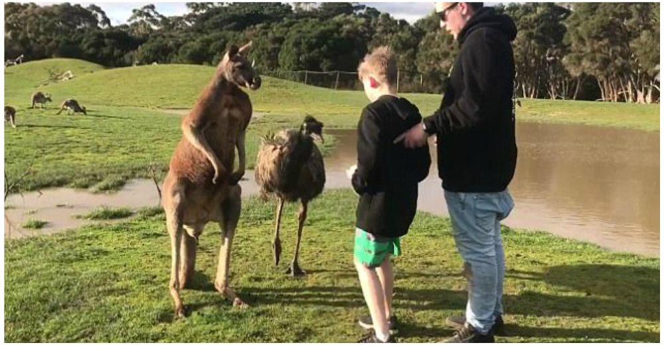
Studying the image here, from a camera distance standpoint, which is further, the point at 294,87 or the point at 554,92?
the point at 554,92

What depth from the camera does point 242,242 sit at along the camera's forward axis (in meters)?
6.30

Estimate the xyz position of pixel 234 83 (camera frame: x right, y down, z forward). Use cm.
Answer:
(-62, -56, 413)

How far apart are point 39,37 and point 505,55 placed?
48.5 m

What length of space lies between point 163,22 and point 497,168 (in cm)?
5295

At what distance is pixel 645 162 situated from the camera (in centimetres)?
1405

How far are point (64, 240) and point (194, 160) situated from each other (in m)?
2.76

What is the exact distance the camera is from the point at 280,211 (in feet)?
18.1

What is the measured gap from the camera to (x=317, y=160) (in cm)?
575

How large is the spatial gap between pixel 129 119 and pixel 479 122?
1899 cm

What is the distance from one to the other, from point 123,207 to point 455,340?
543cm

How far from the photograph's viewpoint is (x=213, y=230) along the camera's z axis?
6773 mm

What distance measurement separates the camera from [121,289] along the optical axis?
188 inches

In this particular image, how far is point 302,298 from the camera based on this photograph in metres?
4.71

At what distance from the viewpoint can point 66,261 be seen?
218 inches

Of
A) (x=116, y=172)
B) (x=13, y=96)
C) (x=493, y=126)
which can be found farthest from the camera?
(x=13, y=96)

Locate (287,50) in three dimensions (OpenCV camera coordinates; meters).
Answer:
(-2.52, -6.97, 37.56)

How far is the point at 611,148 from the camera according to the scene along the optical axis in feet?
54.9

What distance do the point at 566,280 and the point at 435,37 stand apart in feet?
123

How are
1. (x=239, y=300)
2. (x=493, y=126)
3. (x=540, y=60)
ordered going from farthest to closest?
1. (x=540, y=60)
2. (x=239, y=300)
3. (x=493, y=126)

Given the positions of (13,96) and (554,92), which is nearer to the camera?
(13,96)

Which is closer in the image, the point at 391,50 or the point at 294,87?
the point at 391,50

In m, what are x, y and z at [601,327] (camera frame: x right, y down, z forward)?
(1.75, 1.01, 4.27)
